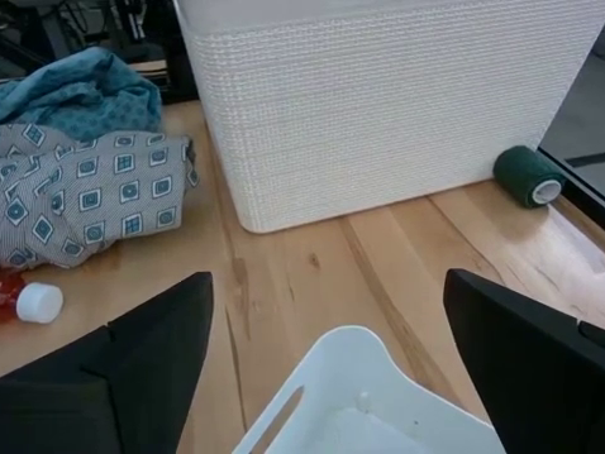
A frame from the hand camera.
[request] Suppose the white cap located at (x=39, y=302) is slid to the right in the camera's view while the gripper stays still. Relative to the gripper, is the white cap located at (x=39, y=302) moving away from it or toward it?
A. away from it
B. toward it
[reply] B.
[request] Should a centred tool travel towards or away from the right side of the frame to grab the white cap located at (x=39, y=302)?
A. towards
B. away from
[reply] B.
